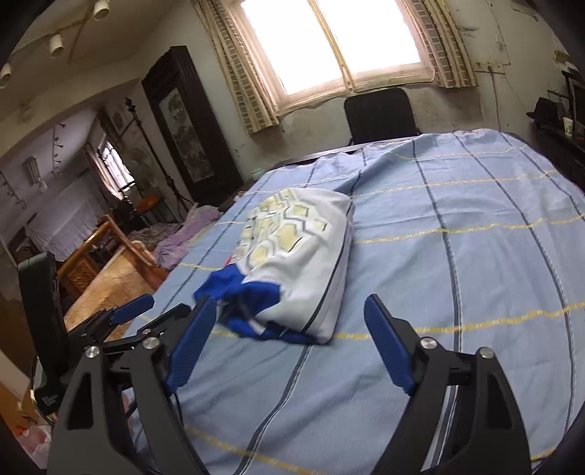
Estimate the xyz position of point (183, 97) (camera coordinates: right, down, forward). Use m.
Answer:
(-0.884, -1.177, 1.428)

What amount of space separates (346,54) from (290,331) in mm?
1540

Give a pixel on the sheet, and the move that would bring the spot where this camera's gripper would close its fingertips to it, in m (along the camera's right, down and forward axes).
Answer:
[475,255], offset (0.230, -0.016, 0.081)

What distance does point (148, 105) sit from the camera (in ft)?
5.264

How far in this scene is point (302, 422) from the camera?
0.498 ft

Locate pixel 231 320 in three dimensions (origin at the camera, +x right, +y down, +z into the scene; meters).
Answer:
(-0.075, 0.104, 0.269)

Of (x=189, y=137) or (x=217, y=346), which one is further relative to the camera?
(x=189, y=137)

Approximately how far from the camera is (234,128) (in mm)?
1664

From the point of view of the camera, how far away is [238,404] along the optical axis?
0.186 m

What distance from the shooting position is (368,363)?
180 millimetres

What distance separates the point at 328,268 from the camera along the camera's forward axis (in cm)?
24.1

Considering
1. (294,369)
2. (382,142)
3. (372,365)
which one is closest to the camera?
(372,365)

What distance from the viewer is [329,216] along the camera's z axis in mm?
287

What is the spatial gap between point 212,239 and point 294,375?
415mm

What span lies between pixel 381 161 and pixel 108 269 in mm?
1045

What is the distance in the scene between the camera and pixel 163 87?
1416 millimetres

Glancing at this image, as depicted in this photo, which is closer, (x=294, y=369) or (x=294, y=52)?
(x=294, y=369)

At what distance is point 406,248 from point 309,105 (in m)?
1.424
